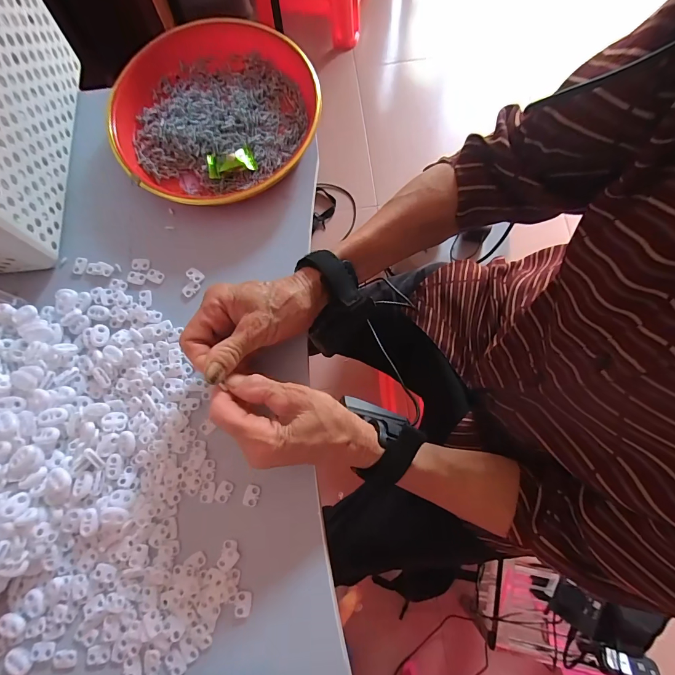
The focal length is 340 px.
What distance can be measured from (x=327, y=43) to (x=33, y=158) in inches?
57.37

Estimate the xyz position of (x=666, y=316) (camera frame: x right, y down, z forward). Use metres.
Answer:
(0.189, -0.011, 0.200)

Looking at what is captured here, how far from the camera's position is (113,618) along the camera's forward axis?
261mm

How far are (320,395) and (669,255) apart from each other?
0.754 feet

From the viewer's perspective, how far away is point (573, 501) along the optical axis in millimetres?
273

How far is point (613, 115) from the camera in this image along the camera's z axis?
0.771 feet

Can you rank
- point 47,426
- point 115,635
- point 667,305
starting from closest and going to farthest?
point 667,305 → point 115,635 → point 47,426

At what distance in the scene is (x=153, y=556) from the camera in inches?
10.88

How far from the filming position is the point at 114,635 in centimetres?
25.8

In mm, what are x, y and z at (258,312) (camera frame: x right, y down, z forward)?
(-62, -18, 269)

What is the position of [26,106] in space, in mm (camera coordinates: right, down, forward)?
(-294, -216, 336)

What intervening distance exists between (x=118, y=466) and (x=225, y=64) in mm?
452

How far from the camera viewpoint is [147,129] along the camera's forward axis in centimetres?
39.4

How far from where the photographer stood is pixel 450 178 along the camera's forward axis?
1.072ft

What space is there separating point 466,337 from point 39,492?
0.483 m

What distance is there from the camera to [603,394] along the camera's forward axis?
23.5 centimetres

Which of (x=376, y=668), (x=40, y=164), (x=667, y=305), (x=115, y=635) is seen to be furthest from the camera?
(x=376, y=668)

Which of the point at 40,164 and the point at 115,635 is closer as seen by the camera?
the point at 115,635

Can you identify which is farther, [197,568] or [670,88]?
[197,568]

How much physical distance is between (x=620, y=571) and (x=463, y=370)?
0.261 m

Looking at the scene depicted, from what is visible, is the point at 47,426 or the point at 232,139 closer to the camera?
the point at 47,426

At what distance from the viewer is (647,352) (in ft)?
0.683

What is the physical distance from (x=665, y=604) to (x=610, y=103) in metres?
0.323
